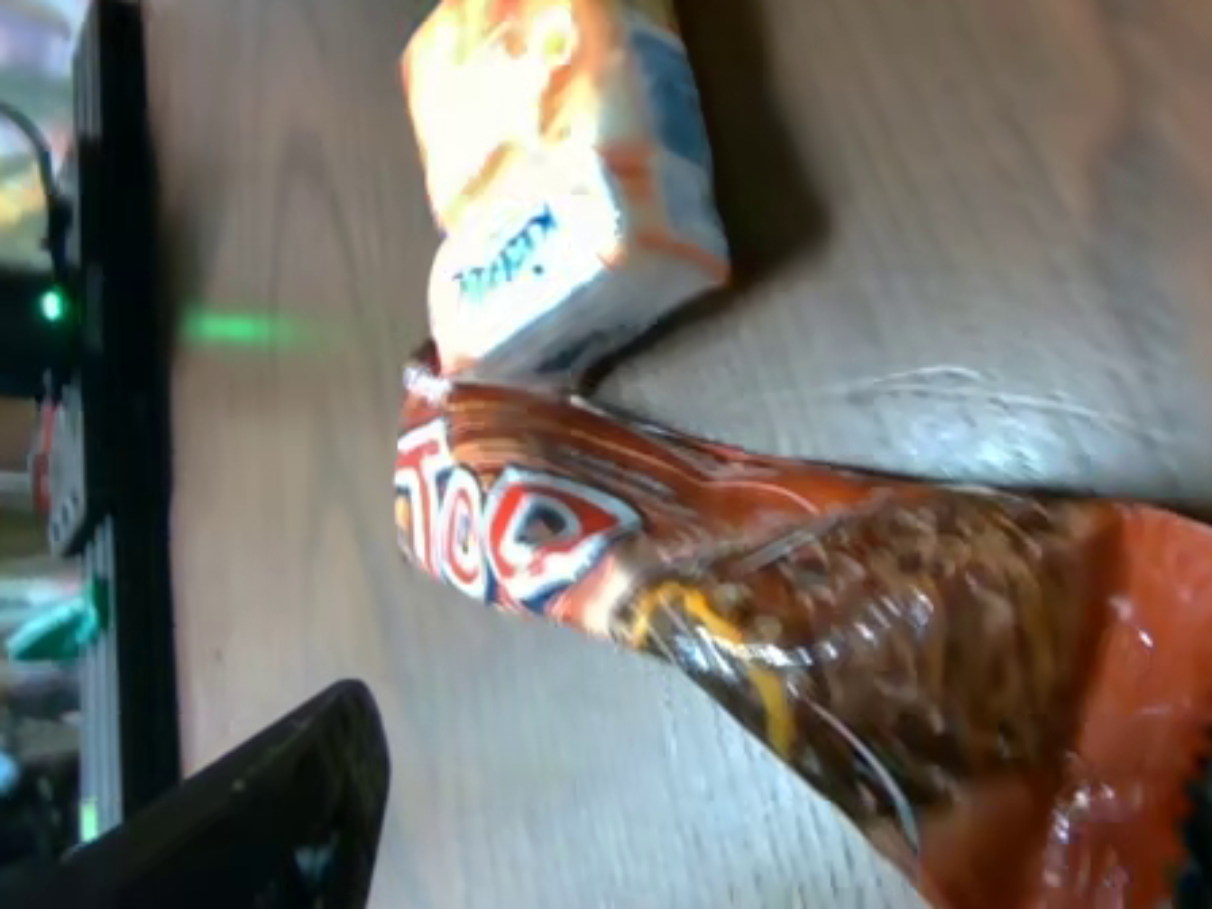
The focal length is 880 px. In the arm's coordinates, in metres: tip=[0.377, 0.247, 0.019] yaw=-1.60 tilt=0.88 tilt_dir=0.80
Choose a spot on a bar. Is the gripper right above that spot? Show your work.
Bar: pixel (894, 626)
Spot straight below the gripper: (736, 740)
Gap right in the image ≈ 0.018 m
Gap up in the image ≈ 0.013 m
Image right, in the arm's axes = (cos(yaw), sin(yaw)) = (cos(-1.60), sin(-1.60)) = (-0.029, -1.000)
Image up, in the arm's axes = (-sin(yaw), cos(yaw)) = (1.000, -0.029)
Move = gap right * image right + gap up * image up = 0.018 * (-0.029, -1.000) + 0.013 * (1.000, -0.029) = (0.012, -0.018) m
Goal = tip + move = (0.377, 0.247) + (0.012, -0.018) = (0.389, 0.229) m
Distance to move = sqrt(0.012^2 + (-0.018)^2) = 0.022 m
Lined up (within 0.02 m)? 0.022 >= 0.02, so no
